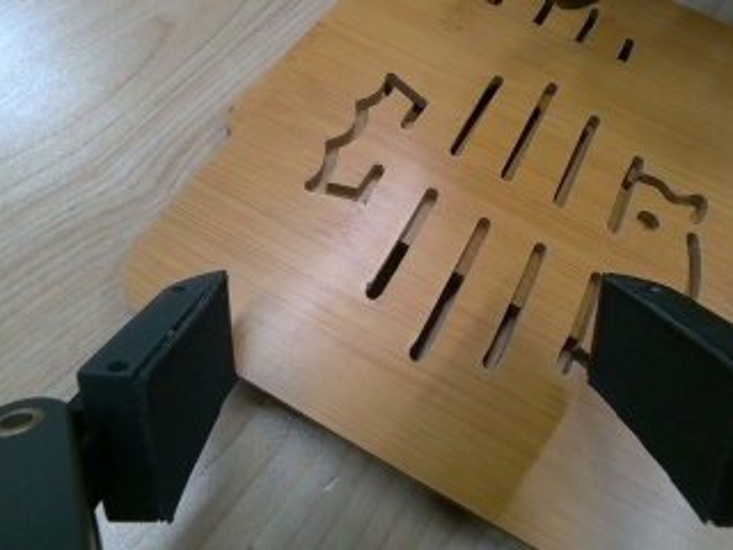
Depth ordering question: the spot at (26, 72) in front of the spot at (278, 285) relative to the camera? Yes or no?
No
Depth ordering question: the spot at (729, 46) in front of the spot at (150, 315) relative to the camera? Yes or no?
No
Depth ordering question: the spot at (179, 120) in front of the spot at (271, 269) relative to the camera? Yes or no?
No
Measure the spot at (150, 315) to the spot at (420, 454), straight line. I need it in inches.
2.5
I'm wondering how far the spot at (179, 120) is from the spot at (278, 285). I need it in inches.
2.6
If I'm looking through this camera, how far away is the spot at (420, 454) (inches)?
4.2
